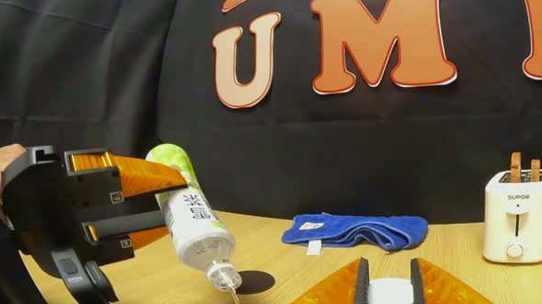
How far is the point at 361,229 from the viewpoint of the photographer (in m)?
0.60

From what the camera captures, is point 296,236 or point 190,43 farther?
point 190,43

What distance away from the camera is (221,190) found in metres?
1.02

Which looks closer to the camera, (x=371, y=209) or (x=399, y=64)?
(x=399, y=64)

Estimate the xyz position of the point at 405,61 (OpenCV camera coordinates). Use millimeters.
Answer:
(289, -232, 577)

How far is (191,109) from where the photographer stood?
1087mm

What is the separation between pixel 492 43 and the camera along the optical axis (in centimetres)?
43.6

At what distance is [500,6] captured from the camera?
0.40 metres

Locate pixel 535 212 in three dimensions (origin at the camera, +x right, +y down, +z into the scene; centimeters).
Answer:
(36.1, 11.2, 28.6)

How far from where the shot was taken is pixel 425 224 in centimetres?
59.5

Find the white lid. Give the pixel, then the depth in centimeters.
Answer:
(390,296), 10.9 centimeters

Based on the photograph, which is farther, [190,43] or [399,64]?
[190,43]

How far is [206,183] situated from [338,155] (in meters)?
0.55

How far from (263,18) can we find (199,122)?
1.512 ft

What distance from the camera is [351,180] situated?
71.7 centimetres

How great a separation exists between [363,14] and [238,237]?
72.4 centimetres

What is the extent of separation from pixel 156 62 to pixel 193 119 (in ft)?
1.34

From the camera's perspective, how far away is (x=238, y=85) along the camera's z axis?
914 millimetres
